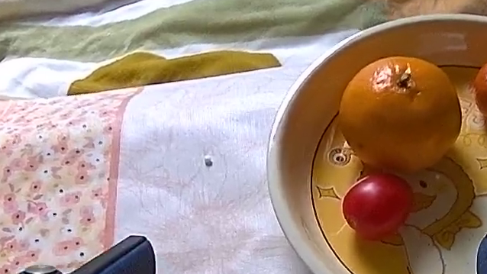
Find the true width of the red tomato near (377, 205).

about 3.4 centimeters

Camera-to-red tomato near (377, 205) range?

about 26.5 centimeters

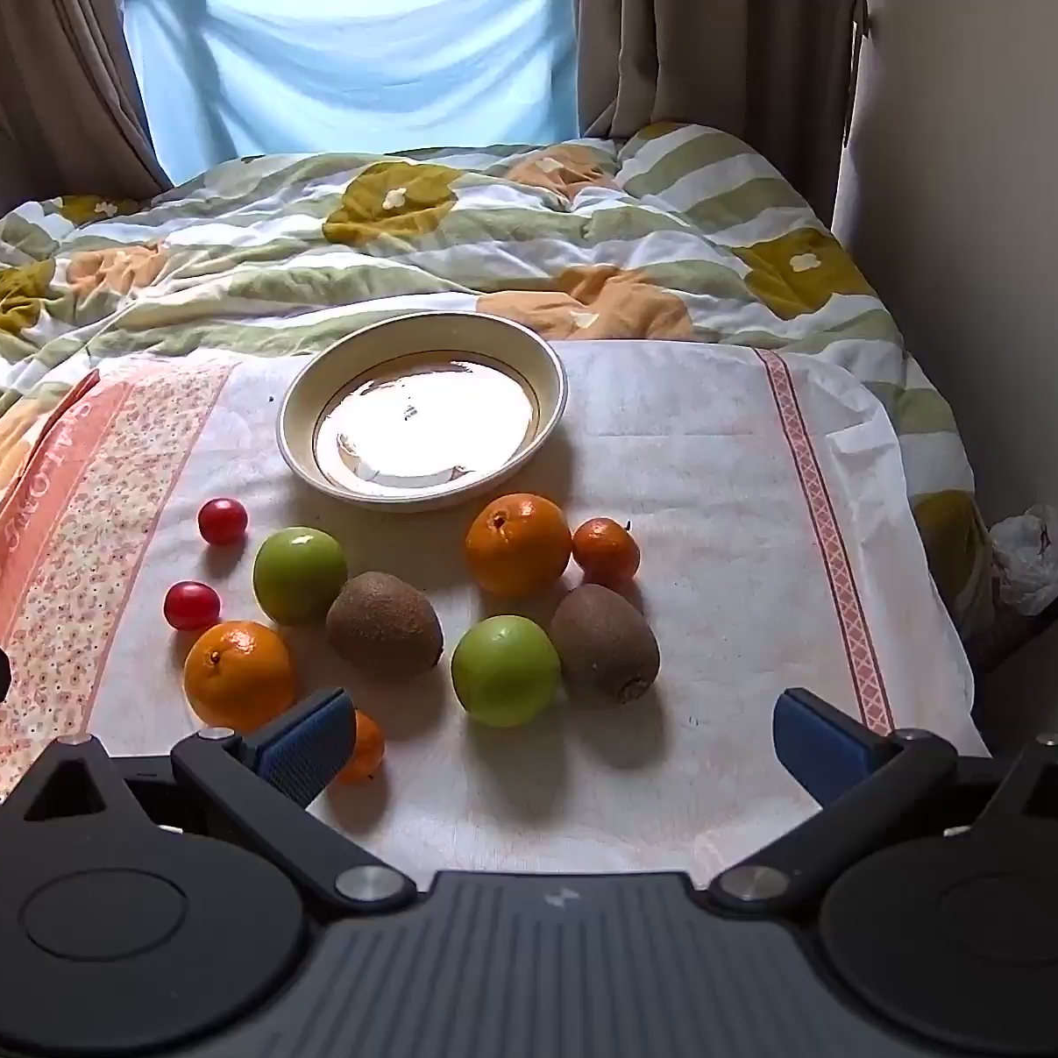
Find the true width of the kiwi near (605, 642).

about 4.7 centimeters

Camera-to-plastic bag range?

about 70.8 centimeters

